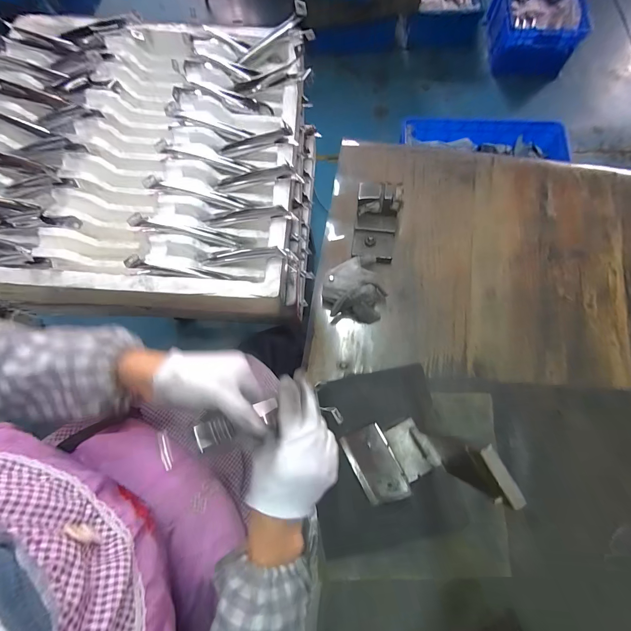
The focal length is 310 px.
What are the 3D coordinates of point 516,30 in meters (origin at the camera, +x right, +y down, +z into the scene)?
(1.017, -1.438, 1.578)

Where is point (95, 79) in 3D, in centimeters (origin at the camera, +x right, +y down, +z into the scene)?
(-39.4, -42.2, 56.0)

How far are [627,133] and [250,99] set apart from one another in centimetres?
202.1

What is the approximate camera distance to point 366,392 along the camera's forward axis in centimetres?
43.3

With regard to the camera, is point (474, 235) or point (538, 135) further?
point (538, 135)

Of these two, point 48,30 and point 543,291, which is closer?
point 543,291

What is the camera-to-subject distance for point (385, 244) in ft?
1.569

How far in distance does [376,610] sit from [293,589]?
0.178 meters

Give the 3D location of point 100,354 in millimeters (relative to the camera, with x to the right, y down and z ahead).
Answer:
(-195, 35, 284)

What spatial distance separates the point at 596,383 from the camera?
0.433 meters

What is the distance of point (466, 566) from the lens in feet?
1.223

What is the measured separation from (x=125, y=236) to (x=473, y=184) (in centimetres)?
58.9

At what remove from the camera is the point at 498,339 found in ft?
1.482

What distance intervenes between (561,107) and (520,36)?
442mm

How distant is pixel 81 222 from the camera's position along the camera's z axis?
491 millimetres

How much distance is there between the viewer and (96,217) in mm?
508

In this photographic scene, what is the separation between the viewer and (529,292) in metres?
0.465

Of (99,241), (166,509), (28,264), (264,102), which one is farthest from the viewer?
(264,102)

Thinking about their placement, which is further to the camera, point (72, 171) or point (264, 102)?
point (264, 102)

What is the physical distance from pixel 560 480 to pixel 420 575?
8.17 inches

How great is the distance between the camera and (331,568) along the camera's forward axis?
0.379 meters

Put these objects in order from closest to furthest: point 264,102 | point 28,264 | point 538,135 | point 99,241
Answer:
point 28,264 → point 99,241 → point 264,102 → point 538,135

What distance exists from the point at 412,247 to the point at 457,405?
0.806 ft
